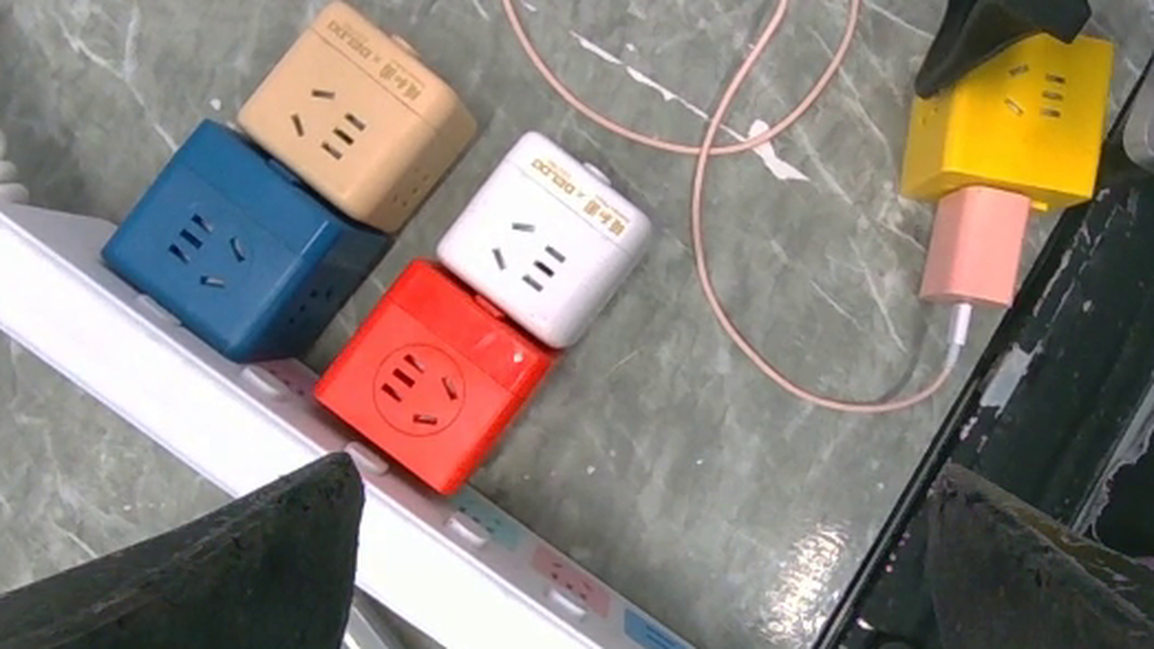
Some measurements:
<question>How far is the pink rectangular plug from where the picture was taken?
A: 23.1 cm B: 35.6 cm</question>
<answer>B</answer>
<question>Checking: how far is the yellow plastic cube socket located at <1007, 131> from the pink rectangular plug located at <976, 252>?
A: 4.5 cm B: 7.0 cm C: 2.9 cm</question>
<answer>A</answer>
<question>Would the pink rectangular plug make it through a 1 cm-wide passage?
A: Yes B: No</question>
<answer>B</answer>
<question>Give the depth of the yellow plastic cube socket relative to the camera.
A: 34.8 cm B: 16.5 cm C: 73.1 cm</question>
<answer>A</answer>
